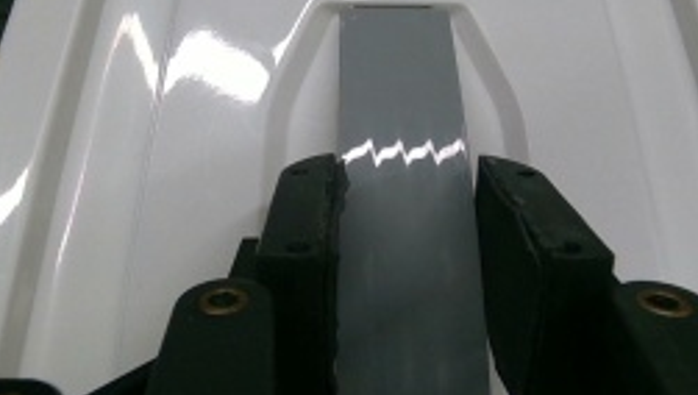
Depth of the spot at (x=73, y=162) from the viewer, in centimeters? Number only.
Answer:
16.0
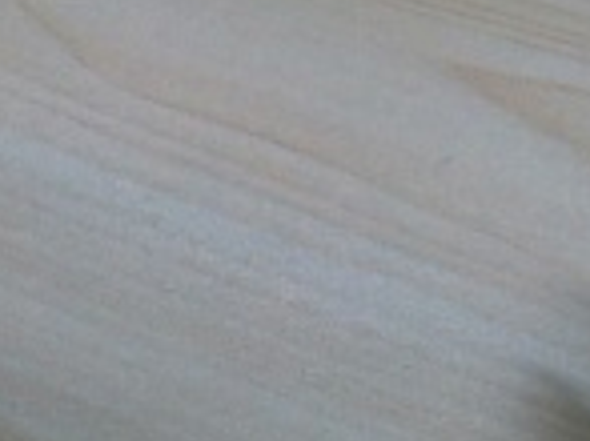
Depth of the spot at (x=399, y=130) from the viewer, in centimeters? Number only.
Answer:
12.3
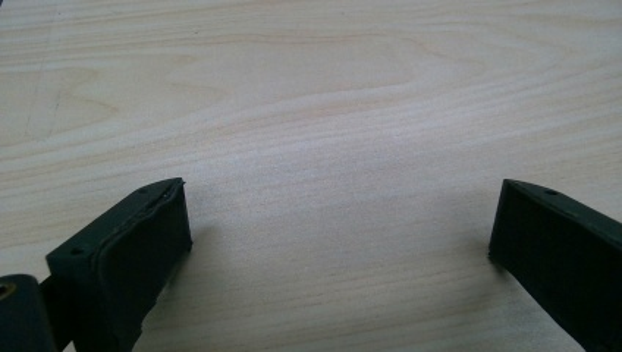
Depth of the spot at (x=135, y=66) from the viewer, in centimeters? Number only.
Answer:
13.1
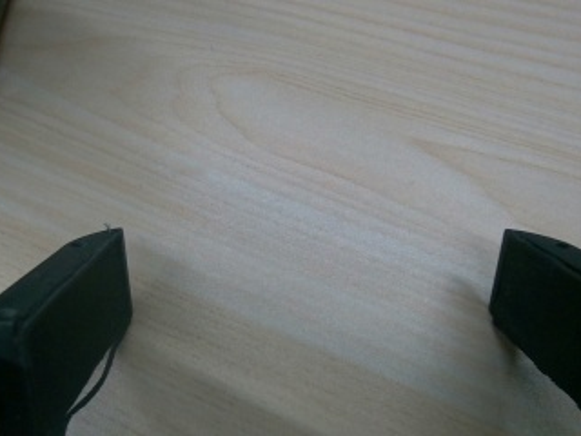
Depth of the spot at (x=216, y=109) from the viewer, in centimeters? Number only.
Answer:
12.9
